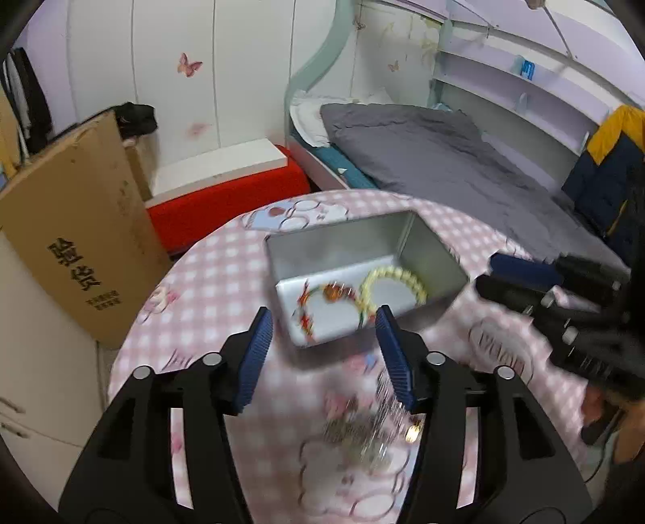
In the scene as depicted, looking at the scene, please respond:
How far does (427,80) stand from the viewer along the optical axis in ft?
4.635

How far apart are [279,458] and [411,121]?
1404 mm

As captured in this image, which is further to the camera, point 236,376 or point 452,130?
point 452,130

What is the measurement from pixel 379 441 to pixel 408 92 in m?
1.877

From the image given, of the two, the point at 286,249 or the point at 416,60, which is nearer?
the point at 286,249

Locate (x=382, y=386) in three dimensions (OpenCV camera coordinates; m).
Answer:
(0.047, 0.110, 0.174)

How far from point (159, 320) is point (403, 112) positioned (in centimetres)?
137.7

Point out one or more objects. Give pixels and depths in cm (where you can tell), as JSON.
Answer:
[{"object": "pink checked round table", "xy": [210, 282], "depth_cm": 23.2}, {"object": "red cord bracelet", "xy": [323, 300]}, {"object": "silver metal tin", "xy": [431, 250], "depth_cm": 21.1}, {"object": "pale yellow bead bracelet", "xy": [393, 284]}]

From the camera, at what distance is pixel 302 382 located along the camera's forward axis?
17.5 cm

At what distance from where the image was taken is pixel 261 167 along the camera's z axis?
3.447 ft

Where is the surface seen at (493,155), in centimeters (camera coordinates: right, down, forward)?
(90.3, -49.6, 103.8)

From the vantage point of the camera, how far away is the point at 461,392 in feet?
0.187

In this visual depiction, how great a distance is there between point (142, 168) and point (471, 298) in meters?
1.071

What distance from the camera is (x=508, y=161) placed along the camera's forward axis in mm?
1072

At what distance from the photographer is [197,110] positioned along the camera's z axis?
96.9cm

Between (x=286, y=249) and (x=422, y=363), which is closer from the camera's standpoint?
(x=422, y=363)

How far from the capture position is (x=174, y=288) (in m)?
0.222

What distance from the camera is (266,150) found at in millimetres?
1137
